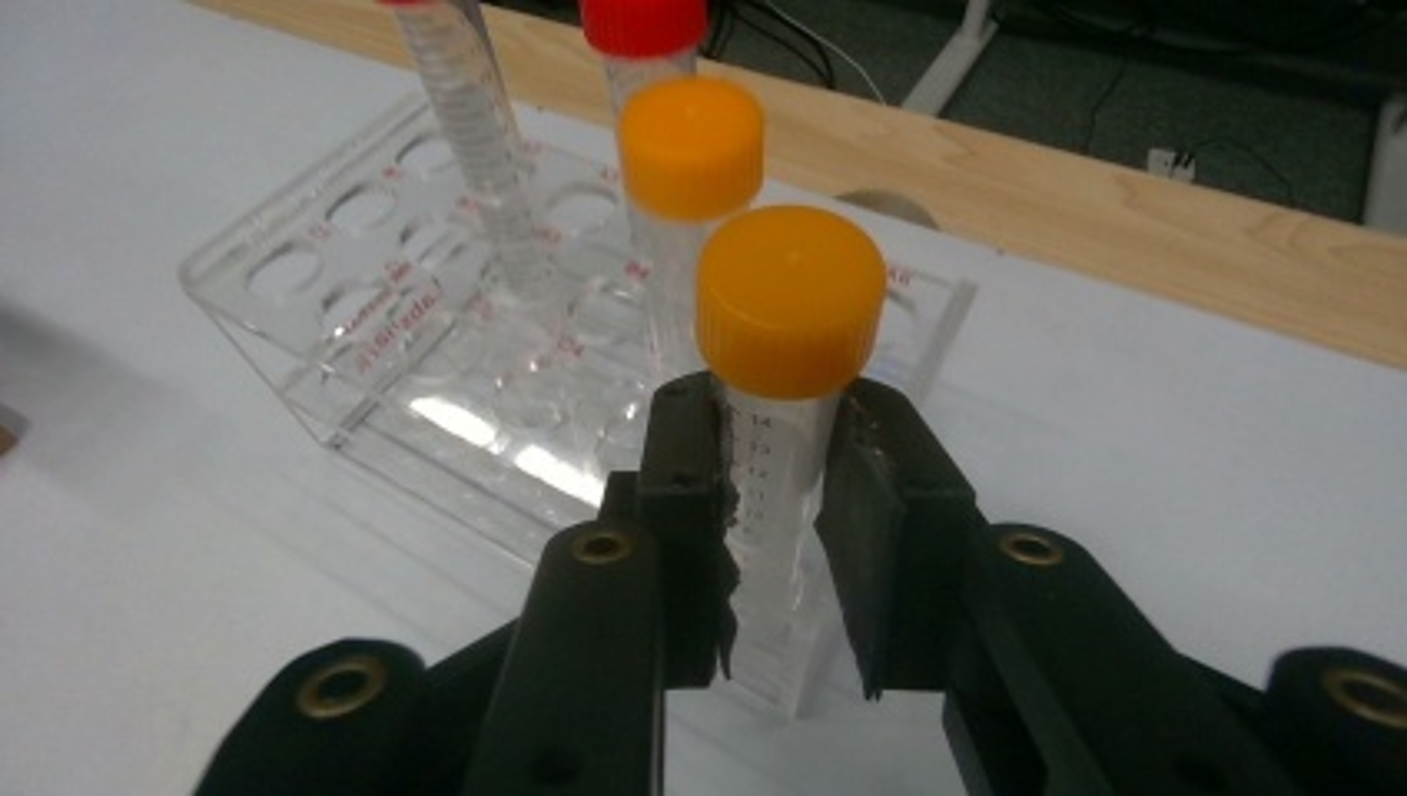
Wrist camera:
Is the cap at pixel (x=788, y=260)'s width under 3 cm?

Yep

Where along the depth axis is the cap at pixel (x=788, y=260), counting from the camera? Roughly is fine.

7 cm

